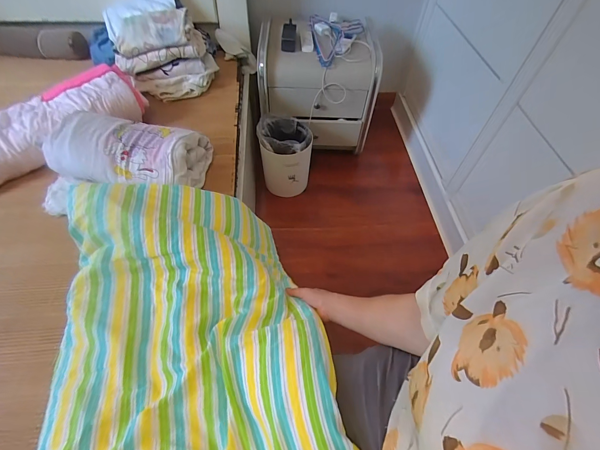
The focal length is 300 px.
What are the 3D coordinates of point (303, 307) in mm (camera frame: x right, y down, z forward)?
(8, 165, 601)

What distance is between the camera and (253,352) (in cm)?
51.6

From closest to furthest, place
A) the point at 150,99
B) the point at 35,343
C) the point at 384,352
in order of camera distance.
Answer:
the point at 384,352, the point at 35,343, the point at 150,99

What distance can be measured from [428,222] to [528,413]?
3.889 ft

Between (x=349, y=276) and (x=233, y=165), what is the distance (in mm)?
559

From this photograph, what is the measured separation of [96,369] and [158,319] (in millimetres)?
117

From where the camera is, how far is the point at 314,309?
2.014ft

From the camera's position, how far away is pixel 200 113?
3.437ft

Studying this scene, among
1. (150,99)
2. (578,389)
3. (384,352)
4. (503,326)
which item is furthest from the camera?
(150,99)

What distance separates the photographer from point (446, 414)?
23.8cm

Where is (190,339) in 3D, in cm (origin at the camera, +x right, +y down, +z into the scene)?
(-19.6, 20.5, 53.4)

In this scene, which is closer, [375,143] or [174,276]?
[174,276]

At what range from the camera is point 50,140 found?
0.719 meters

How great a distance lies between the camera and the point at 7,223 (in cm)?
74.0

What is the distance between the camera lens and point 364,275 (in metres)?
1.094

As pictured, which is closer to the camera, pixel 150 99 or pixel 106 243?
pixel 106 243

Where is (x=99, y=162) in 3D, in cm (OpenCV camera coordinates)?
(-48.1, -15.0, 71.7)

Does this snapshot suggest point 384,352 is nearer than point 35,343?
Yes

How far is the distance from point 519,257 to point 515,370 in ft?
0.275

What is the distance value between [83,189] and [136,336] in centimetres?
34.4

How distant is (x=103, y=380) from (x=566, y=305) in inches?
24.17

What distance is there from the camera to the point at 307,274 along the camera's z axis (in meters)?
1.079

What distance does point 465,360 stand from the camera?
24.9cm
